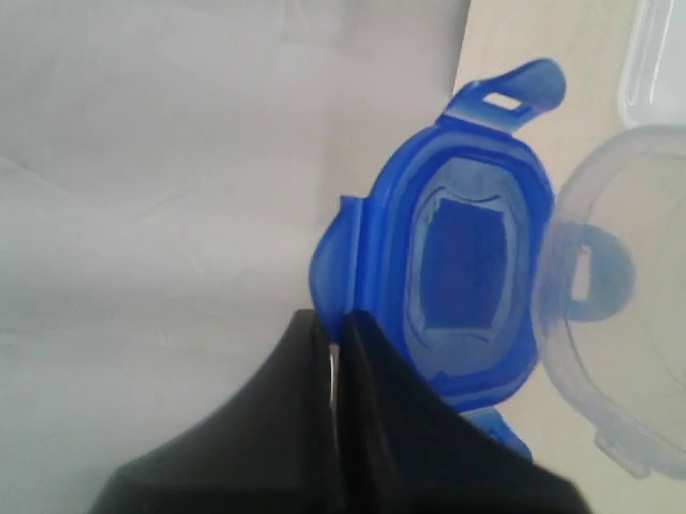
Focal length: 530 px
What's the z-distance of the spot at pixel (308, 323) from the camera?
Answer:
118 mm
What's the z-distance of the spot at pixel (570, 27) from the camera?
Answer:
390 mm
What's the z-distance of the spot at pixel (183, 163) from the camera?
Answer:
496 mm
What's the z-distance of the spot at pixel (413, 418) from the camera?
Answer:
73 mm
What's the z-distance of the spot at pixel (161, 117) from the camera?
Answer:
483 mm
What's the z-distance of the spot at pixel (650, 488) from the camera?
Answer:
304 mm
